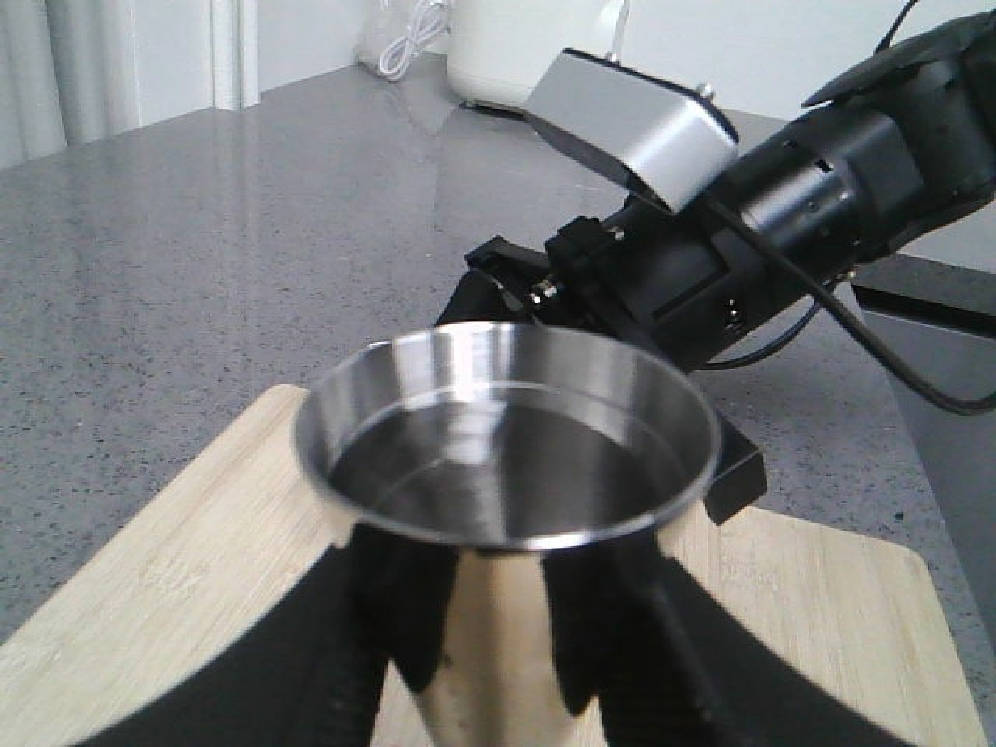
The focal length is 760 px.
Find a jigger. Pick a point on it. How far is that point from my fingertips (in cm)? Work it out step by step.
Where the fingertips would meet: pixel (496, 560), depth ≈ 11.6 cm
Jigger: pixel (478, 455), depth ≈ 10.7 cm
Ahead = object depth - fingertip depth = 10.7 - 11.6 = -0.9 cm
Right of the fingertips ≈ -0.2 cm
Down from the fingertips ≈ -1.7 cm
Total distance = sqrt(ahead^2 + right^2 + down^2) = sqrt((-0.9)^2 + (-0.2)^2 + (-1.7)^2) = 1.9 cm
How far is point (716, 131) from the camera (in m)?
0.21
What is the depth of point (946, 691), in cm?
24.4
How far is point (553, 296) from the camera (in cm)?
27.3
